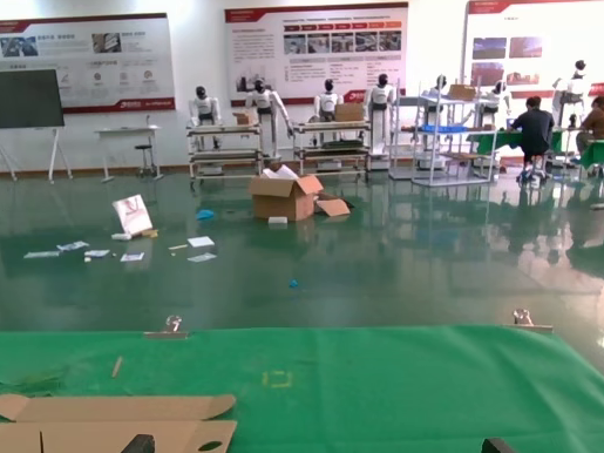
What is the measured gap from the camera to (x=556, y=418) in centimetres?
52.7

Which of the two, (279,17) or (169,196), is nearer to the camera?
(169,196)

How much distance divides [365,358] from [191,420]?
267 millimetres

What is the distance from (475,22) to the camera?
6.792 metres

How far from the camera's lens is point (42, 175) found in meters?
7.254

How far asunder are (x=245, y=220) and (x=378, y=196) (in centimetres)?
187.8

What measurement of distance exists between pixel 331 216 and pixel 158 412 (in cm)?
453.2

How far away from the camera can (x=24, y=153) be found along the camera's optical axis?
709.6 cm

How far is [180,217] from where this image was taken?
4.914m

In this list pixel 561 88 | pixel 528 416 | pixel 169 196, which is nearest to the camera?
pixel 528 416

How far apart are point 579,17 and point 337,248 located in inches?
215.36

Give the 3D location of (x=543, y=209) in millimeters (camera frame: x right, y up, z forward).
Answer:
(2874, 198, 5525)

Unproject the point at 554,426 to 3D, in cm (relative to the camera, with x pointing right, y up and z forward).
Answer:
(28.7, -22.8, 51.3)

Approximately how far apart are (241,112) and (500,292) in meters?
4.808

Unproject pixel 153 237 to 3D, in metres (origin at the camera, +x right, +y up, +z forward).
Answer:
(-1.434, -0.109, 4.390)

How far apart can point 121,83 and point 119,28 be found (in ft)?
2.501

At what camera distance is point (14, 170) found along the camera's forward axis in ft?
23.623

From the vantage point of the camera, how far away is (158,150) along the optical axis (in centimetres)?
734.7

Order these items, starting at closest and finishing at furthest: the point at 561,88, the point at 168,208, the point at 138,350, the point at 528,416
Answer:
the point at 528,416, the point at 138,350, the point at 168,208, the point at 561,88

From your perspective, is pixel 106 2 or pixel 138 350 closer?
pixel 138 350

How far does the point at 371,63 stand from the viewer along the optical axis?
23.336 feet

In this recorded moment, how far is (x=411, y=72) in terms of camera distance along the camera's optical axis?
7134 mm
